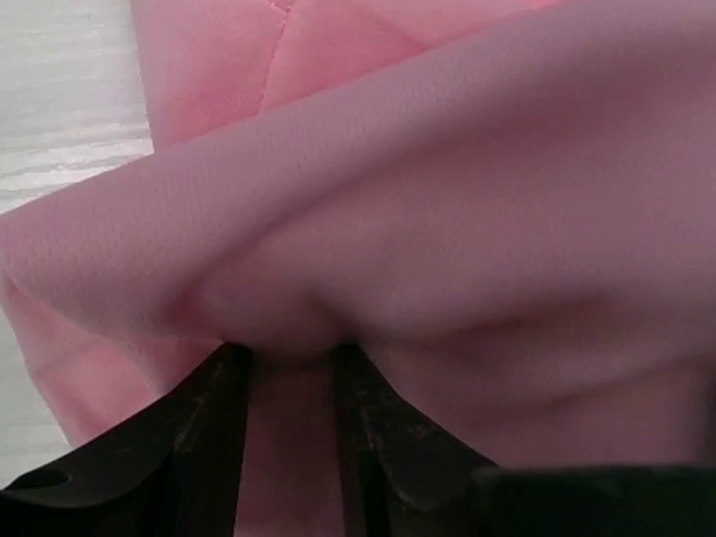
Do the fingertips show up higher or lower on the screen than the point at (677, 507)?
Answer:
In the image, the fingertips appear higher than the point at (677, 507).
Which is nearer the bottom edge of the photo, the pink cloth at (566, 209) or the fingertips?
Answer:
The fingertips are closer to the bottom edge than the pink cloth at (566, 209).
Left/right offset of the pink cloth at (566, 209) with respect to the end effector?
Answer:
Maybe 52 mm to the right.
